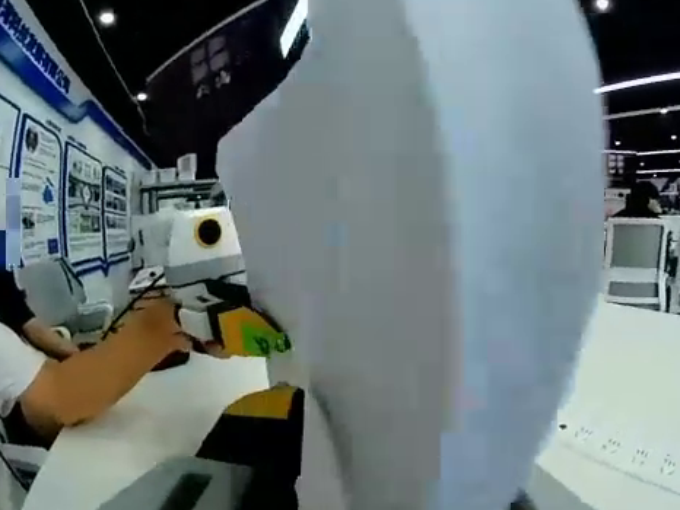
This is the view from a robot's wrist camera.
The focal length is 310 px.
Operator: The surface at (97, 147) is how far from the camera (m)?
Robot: 2.44 meters
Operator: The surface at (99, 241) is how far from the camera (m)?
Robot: 2.63 meters
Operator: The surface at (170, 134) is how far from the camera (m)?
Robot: 0.86 meters
